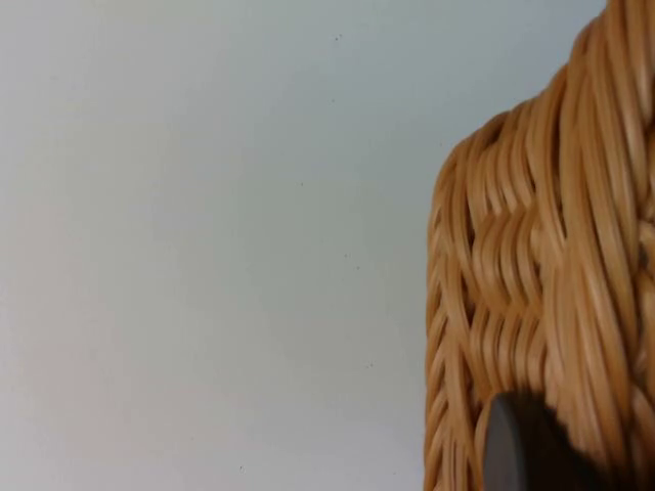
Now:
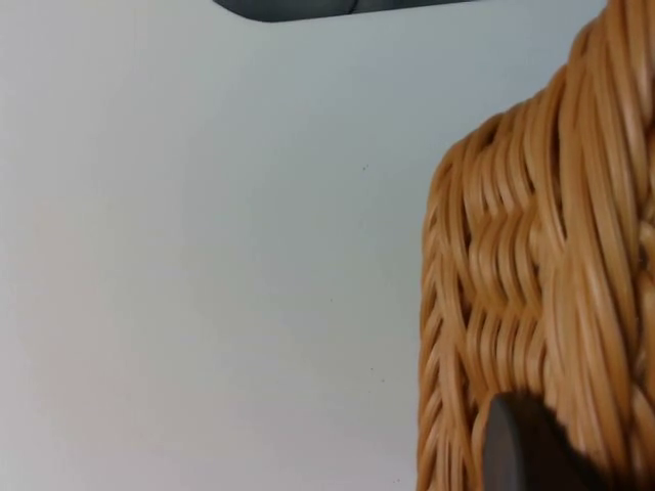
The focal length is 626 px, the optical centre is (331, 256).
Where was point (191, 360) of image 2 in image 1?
[153, 246]
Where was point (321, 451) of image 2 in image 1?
[293, 337]
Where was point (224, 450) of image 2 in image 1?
[192, 337]
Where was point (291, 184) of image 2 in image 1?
[254, 56]
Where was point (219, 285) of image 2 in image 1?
[179, 167]
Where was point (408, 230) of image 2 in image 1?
[383, 108]
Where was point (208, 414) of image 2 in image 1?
[174, 301]
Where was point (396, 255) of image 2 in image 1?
[370, 135]
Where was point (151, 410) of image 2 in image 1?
[113, 297]
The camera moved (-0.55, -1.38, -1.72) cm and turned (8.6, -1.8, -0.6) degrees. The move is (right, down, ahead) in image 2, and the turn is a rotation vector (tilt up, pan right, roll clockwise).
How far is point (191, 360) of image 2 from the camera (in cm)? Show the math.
Match in image 1: (153, 246)
Lens distortion: small
Without the rotation = (153, 246) rotated by (-8.6, 1.8, 0.6) degrees = (172, 338)
Shift in y = 338 - 360 = -22 px
Pixels from centre = 338 - 256 = 82 px
Depth = (focal length · move down - pixels from centre · move ahead) / shift = (626 · (-1.38) - 82 · (-1.72)) / (-22) = (-863.88 - (-141.04)) / (-22) = -722.84 / (-22) = 32.9 cm
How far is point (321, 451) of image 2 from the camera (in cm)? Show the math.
Match in image 1: (293, 337)
Lens distortion: small
Without the rotation = (293, 337) rotated by (-8.6, 1.8, 0.6) degrees = (310, 435)
Shift in y = 435 - 451 = -16 px
Pixels from centre = 435 - 256 = 179 px
Depth = (focal length · move down - pixels from centre · move ahead) / shift = (626 · (-1.38) - 179 · (-1.72)) / (-16) = (-863.88 - (-307.88)) / (-16) = -556 / (-16) = 34.8 cm
